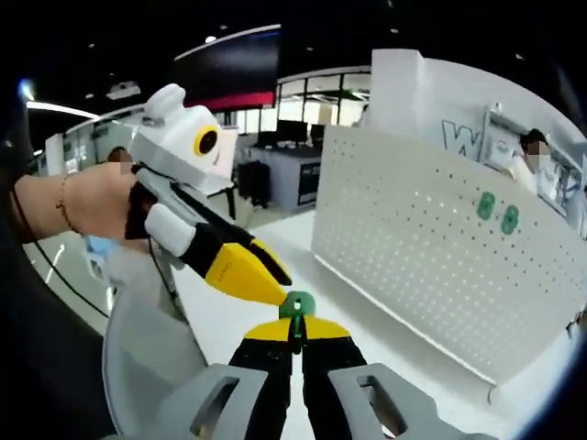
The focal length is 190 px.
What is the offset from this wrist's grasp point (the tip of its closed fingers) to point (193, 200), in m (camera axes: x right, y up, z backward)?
(-0.110, 0.081, -0.036)

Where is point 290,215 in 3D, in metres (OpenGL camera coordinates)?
(-0.089, 0.147, -2.507)

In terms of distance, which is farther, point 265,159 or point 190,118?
point 265,159

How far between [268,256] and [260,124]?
5853 mm

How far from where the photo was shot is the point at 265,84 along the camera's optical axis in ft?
1.668

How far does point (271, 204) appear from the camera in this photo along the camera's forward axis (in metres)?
2.759

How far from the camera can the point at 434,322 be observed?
0.989ft

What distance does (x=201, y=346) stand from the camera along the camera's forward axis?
0.962 ft

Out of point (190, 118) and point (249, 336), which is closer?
point (249, 336)

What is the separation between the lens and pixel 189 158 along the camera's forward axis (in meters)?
0.131

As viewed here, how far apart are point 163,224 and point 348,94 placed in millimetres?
4107

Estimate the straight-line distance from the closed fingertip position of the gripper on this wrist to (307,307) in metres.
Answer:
0.006

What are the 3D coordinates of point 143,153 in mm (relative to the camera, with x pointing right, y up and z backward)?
(-115, 55, -103)

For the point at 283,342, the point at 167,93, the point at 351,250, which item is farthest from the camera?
the point at 351,250

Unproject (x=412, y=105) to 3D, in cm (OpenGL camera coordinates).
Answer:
(151.1, 159.7, -184.9)

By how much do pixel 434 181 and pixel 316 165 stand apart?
7.144 ft

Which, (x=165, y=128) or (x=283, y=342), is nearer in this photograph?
(x=283, y=342)

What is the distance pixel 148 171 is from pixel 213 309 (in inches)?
14.35

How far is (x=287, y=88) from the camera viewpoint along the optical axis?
411.4cm

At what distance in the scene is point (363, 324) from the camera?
14.73 inches

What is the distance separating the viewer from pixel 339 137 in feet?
1.281

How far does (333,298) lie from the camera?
0.442 m

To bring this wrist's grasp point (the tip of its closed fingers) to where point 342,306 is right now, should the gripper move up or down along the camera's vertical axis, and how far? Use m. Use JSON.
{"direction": "down", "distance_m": 0.131}

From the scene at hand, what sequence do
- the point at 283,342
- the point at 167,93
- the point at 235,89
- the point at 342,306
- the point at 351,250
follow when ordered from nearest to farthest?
1. the point at 283,342
2. the point at 167,93
3. the point at 342,306
4. the point at 351,250
5. the point at 235,89

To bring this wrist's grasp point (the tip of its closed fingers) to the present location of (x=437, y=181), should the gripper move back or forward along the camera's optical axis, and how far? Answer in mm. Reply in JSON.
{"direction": "forward", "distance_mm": 127}

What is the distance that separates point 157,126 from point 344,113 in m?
4.021

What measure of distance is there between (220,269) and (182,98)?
0.138 metres
